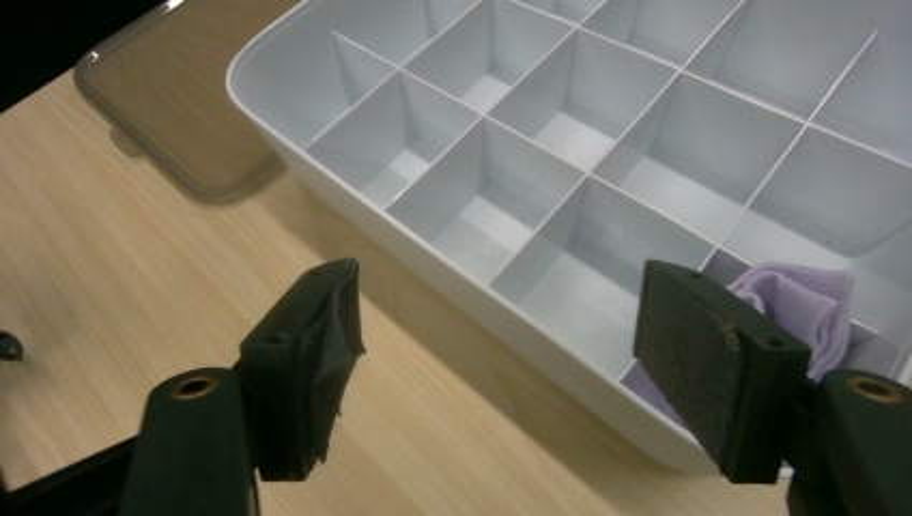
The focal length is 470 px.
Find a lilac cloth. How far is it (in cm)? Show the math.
Pixel: (799, 302)
Opposite edges: (774, 262), (848, 343)
Apparent span = √((848 - 774)² + (343 - 262)²) = 110 px
Real span ≈ 4.2 cm
Distance from the camera = focal length · real span / apparent span = 470 · 4.2 / 110 = 17.9 cm
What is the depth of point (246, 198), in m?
0.303
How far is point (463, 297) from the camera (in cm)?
20.9
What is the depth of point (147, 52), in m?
0.386
